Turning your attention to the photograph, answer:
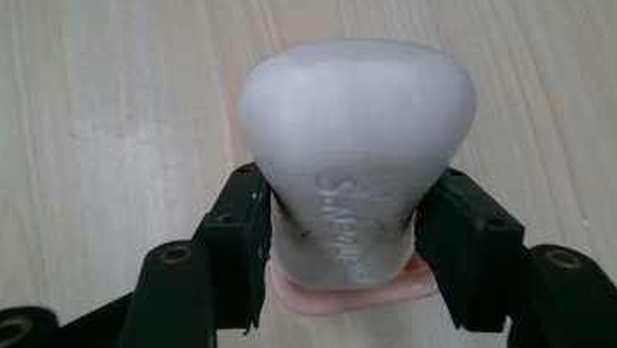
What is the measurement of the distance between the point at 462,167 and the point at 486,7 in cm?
10.0

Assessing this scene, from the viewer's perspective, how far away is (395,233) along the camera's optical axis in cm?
9.2

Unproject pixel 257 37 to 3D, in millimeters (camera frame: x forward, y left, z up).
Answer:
(211, 29, 78)

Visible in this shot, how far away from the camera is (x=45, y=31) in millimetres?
206

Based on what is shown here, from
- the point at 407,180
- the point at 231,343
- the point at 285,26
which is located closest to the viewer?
the point at 407,180

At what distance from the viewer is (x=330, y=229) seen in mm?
89

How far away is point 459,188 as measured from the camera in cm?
8.4

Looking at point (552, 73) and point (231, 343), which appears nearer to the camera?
point (231, 343)

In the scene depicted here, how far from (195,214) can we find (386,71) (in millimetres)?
148

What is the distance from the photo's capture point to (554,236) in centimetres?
20.0

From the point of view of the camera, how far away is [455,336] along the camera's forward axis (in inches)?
7.49

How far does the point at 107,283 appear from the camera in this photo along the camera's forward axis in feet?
0.614

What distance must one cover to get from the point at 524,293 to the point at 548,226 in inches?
6.39

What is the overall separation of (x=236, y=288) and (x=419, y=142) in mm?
46

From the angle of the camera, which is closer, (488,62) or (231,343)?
(231,343)

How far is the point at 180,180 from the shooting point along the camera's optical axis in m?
0.197

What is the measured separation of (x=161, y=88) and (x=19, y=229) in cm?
10.1

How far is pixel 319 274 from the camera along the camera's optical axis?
9.9cm

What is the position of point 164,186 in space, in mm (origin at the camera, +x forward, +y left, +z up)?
(196, 75, -7)

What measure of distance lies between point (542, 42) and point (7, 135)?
304 mm

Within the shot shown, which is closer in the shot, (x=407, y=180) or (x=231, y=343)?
(x=407, y=180)

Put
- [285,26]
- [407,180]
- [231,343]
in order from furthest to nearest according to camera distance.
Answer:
[285,26] → [231,343] → [407,180]

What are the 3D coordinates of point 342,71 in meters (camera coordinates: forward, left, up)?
(0.072, -0.007, 0.020)
